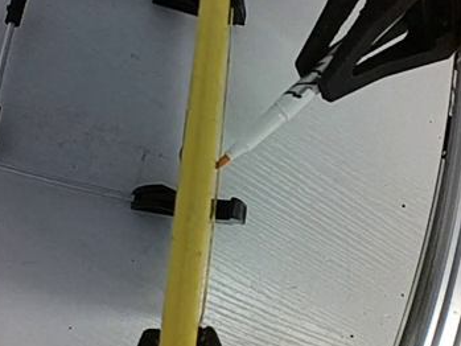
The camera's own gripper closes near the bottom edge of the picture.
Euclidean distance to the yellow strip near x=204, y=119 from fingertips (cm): 5.5
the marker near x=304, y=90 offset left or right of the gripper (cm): right: 5.1
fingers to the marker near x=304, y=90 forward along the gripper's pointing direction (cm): 11.1
